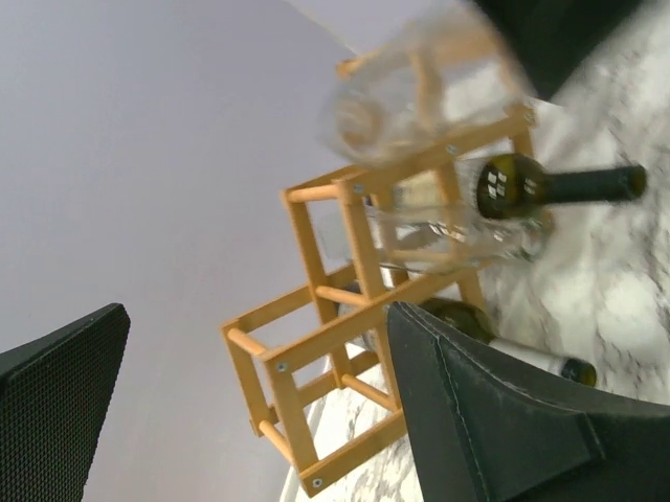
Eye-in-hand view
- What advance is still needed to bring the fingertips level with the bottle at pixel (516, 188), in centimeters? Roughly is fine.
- About 22 cm
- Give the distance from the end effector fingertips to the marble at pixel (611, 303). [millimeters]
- About 370 mm
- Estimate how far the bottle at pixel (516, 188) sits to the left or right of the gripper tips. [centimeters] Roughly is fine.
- Right 22 cm
